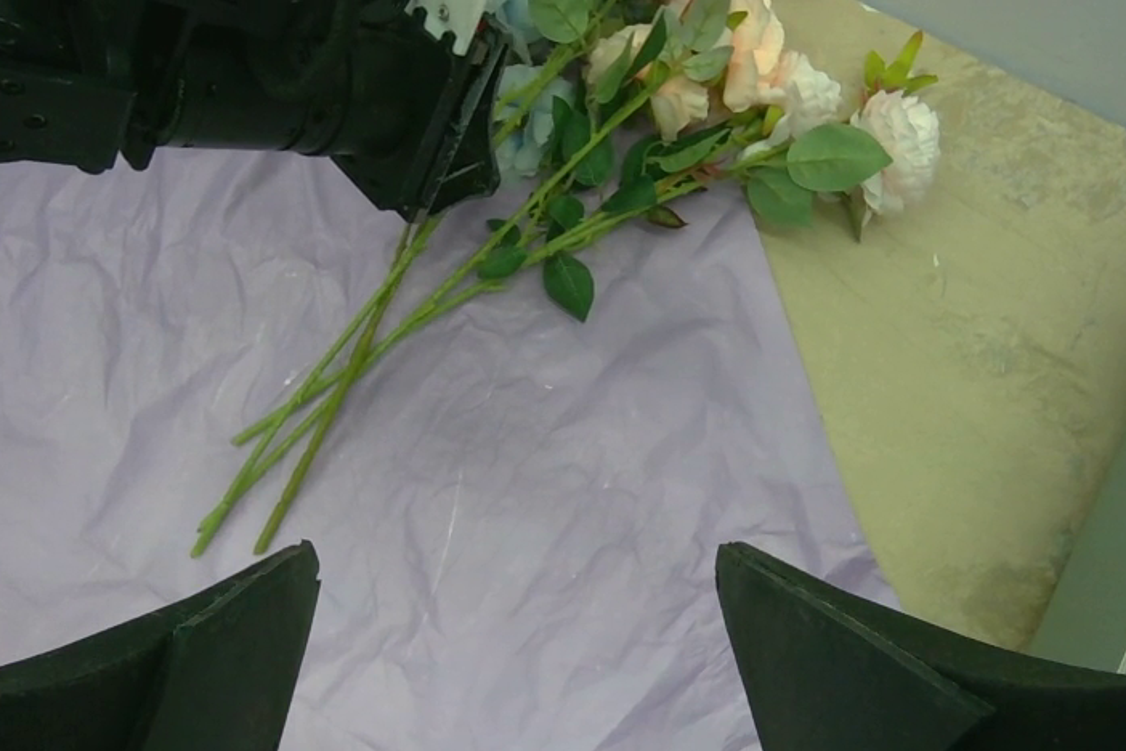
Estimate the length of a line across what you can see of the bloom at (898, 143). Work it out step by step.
Real size ≈ 6.0 cm
Opposite edges: (890, 93), (909, 204)
Size in the image = √((909 - 890)² + (204 - 93)²) = 113 px
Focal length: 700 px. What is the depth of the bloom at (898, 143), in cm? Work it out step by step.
Depth = focal length · real size / size in the image = 700 · 6.0 / 113 = 37.2 cm
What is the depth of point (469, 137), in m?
0.348
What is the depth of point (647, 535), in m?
0.384
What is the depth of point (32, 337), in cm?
43.6
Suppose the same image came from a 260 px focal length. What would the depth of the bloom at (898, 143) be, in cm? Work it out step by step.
Depth = focal length · real size / size in the image = 260 · 6.0 / 113 = 13.8 cm
